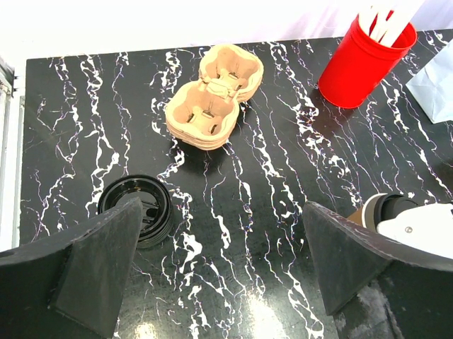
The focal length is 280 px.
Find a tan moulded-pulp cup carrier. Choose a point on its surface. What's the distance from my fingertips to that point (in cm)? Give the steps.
Where the fingertips would meet: at (223, 207), depth ≈ 14.9 cm
Tan moulded-pulp cup carrier: at (202, 112), depth ≈ 48.5 cm
Forward = object depth - fingertip depth = 48.5 - 14.9 = 33.6 cm
Right of the fingertips ≈ -4.3 cm
Down from the fingertips ≈ -12.4 cm
Distance = √(forward² + right² + down²) = √(33.6² + (-4.3)² + (-12.4)²) = 36.1 cm
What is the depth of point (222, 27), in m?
0.569
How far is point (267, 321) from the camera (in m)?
0.384
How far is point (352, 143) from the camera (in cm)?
53.6
